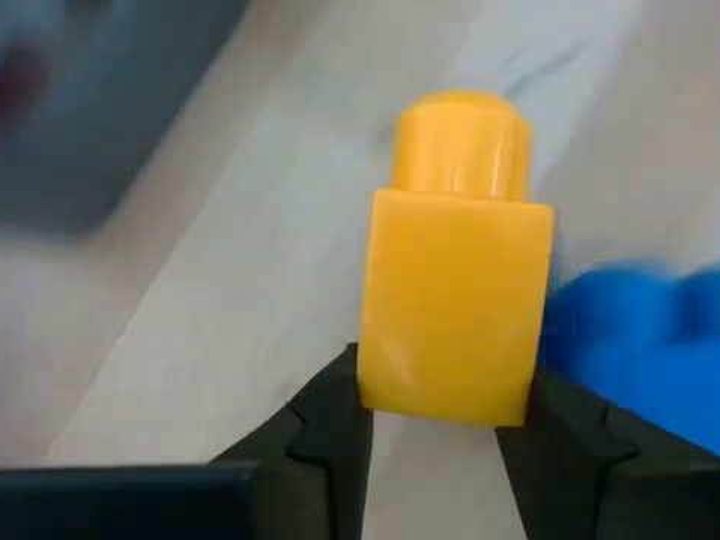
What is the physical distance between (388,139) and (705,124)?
0.105 metres

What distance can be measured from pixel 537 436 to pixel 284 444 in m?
0.040

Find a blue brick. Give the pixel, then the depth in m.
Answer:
[692, 352], 0.119 m

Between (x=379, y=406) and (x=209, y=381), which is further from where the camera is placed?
(x=209, y=381)

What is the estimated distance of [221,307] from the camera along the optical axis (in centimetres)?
16.2

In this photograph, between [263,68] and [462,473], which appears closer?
[462,473]

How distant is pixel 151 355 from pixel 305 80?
0.106m

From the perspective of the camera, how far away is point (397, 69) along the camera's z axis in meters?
0.167

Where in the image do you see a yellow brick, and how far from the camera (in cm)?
(456, 285), 8.7 cm

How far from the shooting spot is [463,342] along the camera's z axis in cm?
8.7

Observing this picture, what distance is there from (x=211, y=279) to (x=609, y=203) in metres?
0.133

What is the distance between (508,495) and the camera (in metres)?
0.147

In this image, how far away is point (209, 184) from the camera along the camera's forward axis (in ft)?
0.548

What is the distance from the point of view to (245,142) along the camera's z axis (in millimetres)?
168

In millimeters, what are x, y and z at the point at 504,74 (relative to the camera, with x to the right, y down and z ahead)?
(49, -66, 163)

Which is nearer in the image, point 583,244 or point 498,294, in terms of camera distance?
point 498,294

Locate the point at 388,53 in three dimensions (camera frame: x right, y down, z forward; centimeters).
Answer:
(1.0, -7.5, 16.8)

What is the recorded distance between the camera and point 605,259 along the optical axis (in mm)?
153

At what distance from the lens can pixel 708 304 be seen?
0.408 feet
